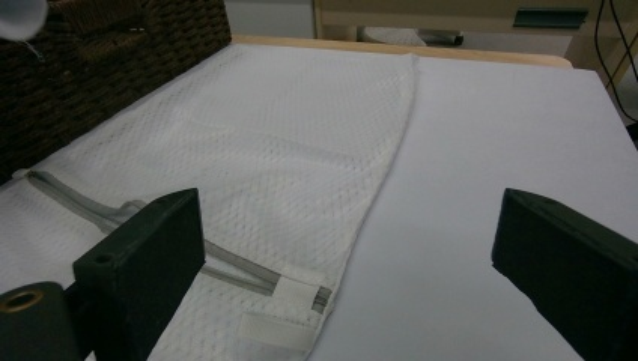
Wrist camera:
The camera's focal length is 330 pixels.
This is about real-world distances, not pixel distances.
[request] What is the Euclidean distance between the spot at pixel (202, 54) and the spot at pixel (128, 292)? A rough figure will do.
[reply] 45 centimetres
[request] How far off is the spot at pixel (202, 54) from whoever took this picture? A rough figure will do.
[reply] 45 centimetres
[request] What is the depth value of the spot at pixel (115, 191)? A rough figure will do.
[reply] 26 centimetres
[request] How much farther off is the spot at pixel (453, 78) than the spot at pixel (533, 142)? A rough figure will do.
[reply] 9 centimetres
